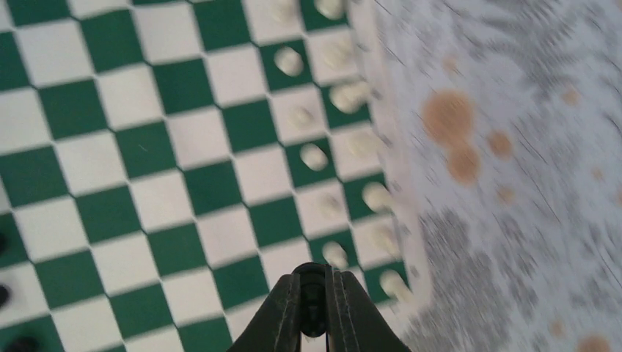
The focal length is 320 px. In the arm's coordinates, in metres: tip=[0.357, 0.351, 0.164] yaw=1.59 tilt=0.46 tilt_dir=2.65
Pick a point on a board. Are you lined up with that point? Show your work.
Board: pixel (163, 218)
Spot straight below the gripper: (318, 290)
Error right in the picture ≈ -0.081 m
Error up in the picture ≈ 0.002 m
Picture right, in the arm's axes = (cos(yaw), sin(yaw)) = (cos(1.59), sin(1.59)) = (-0.019, 1.000)
Picture up, in the arm's axes = (-sin(yaw), cos(yaw)) = (-1.000, -0.019)
Move = error right · picture right + error up · picture up = -0.081 · (-0.019, 1.000) + 0.002 · (-1.000, -0.019) = (0.000, -0.081) m
Goal = tip + move = (0.357, 0.351) + (0.000, -0.081) = (0.357, 0.270) m
Distance to move = √(0.000² + (-0.081)²) = 0.081 m
Lined up (within 0.02 m)? 0.081 ≥ 0.02, so no
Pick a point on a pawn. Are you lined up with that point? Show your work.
Pawn: pixel (350, 93)
Spot straight below the gripper: (318, 290)
Error right in the picture ≈ 0.057 m
Error up in the picture ≈ 0.091 m
Picture right, in the arm's axes = (cos(yaw), sin(yaw)) = (cos(1.59), sin(1.59)) = (-0.019, 1.000)
Picture up, in the arm's axes = (-sin(yaw), cos(yaw)) = (-1.000, -0.019)
Move = error right · picture right + error up · picture up = 0.057 · (-0.019, 1.000) + 0.091 · (-1.000, -0.019) = (-0.092, 0.055) m
Goal = tip + move = (0.357, 0.351) + (-0.092, 0.055) = (0.265, 0.406) m
Distance to move = √((-0.092)² + 0.055²) = 0.107 m
Lined up (within 0.02 m)? 0.107 ≥ 0.02, so no
